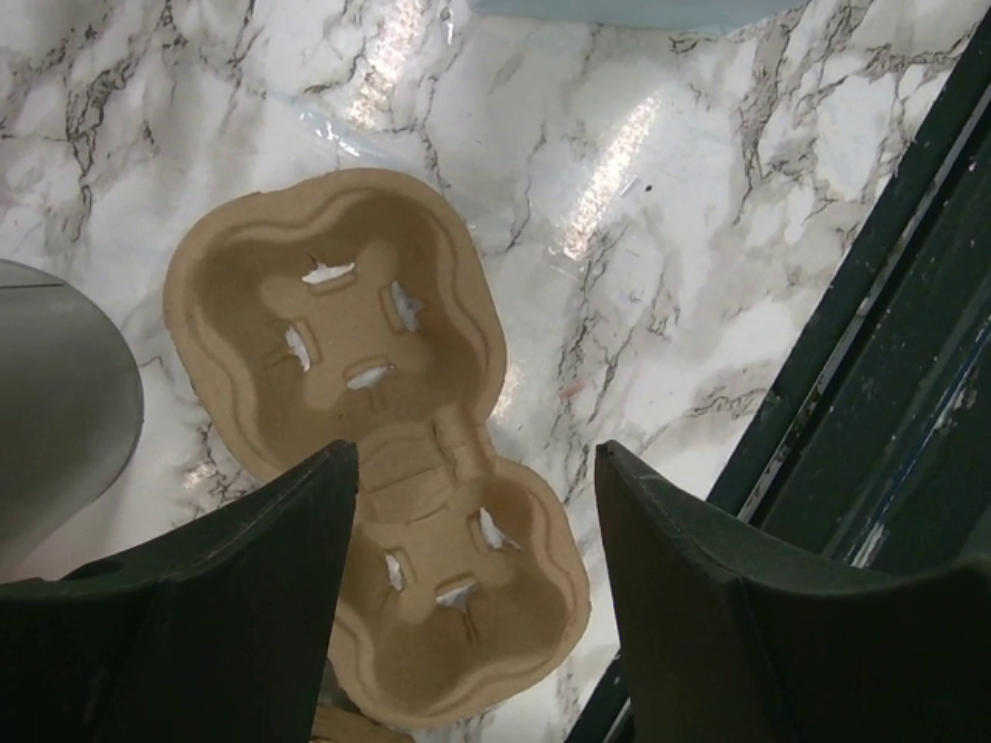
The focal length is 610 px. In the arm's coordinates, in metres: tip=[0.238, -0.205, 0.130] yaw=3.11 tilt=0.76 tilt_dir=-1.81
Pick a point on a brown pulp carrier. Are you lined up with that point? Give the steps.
Brown pulp carrier: at (332, 310)
Going straight down, the gripper lands at: (438, 396)
Offset right in the picture ≈ -0.040 m
Offset up in the picture ≈ 0.033 m
Picture right, in the arm's axes = (cos(yaw), sin(yaw)) = (cos(3.11), sin(3.11)) = (-1.000, 0.032)
Picture up, in the arm's axes = (-sin(yaw), cos(yaw)) = (-0.032, -1.000)
Move = offset right × picture right + offset up × picture up = -0.040 × (-1.000, 0.032) + 0.033 × (-0.032, -1.000) = (0.039, -0.034) m
New position = tip + move = (0.238, -0.205) + (0.039, -0.034) = (0.277, -0.239) m
Length of the move = √(0.039² + (-0.034)²) = 0.052 m
Lined up (within 0.02 m)? 0.052 ≥ 0.02, so no
